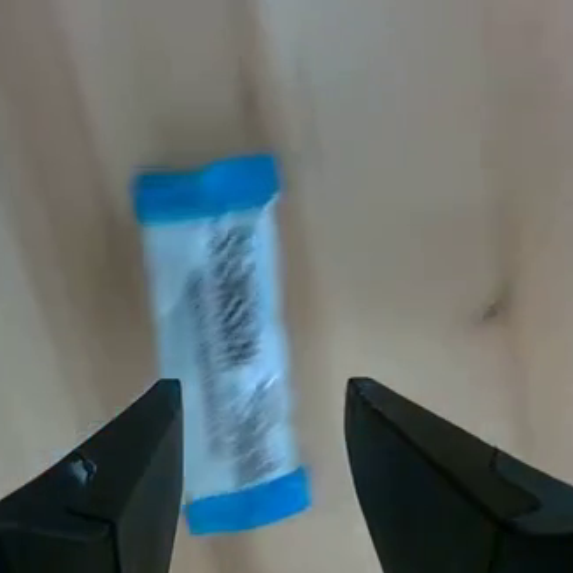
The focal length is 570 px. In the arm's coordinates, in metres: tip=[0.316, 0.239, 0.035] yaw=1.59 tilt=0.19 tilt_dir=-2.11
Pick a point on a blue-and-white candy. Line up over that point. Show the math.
Blue-and-white candy: at (219, 395)
Where the gripper would land: (289, 363)
Error right in the picture ≈ -0.015 m
Error up in the picture ≈ -0.007 m
Picture right, in the arm's axes = (cos(yaw), sin(yaw)) = (cos(1.59), sin(1.59)) = (-0.019, 1.000)
Picture up, in the arm's axes = (-sin(yaw), cos(yaw)) = (-1.000, -0.019)
Move = error right × picture right + error up × picture up = -0.015 × (-0.019, 1.000) + (-0.007) × (-1.000, -0.019) = (0.007, -0.015) m
Goal = tip + move = (0.316, 0.239) + (0.007, -0.015) = (0.323, 0.224) m
Length of the move = √(0.007² + (-0.015)²) = 0.017 m
Lined up already (within 0.02 m)? 0.017 < 0.02, so yes
